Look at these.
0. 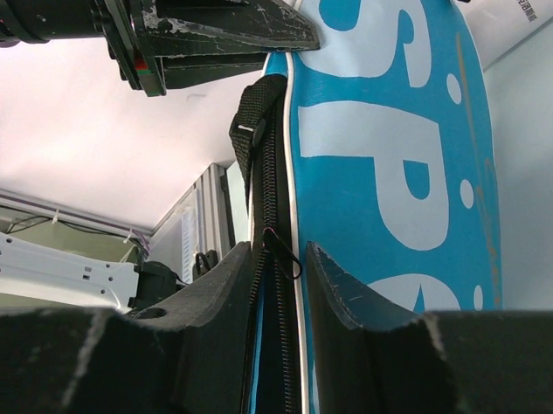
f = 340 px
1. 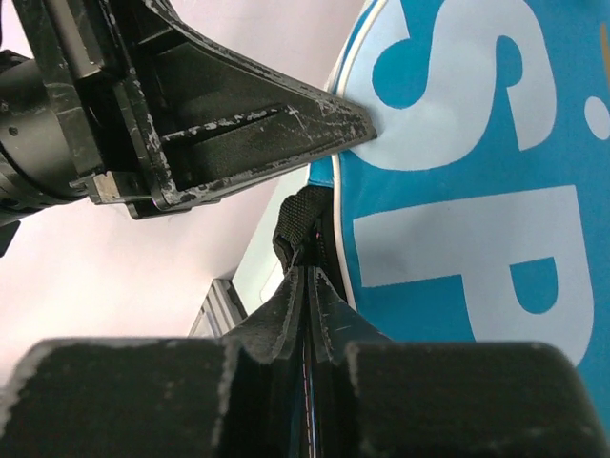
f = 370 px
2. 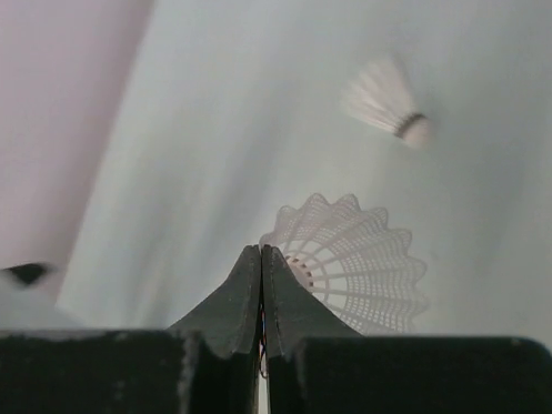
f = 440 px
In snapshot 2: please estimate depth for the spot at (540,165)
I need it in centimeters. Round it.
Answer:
31 centimetres
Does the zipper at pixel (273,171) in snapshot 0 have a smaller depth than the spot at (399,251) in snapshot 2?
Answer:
Yes
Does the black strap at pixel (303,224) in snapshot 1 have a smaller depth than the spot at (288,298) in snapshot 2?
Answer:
No
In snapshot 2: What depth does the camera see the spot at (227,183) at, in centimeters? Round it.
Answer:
51 centimetres
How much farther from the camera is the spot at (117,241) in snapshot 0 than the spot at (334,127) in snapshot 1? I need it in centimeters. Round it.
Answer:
70 centimetres
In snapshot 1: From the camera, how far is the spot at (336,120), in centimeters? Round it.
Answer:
14 centimetres
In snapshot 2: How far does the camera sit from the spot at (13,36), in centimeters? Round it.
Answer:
60 centimetres
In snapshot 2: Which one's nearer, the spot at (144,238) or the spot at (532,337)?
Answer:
The spot at (532,337)
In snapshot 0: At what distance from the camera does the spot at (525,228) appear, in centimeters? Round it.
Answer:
26 centimetres
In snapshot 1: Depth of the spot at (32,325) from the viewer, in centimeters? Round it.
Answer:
62 centimetres
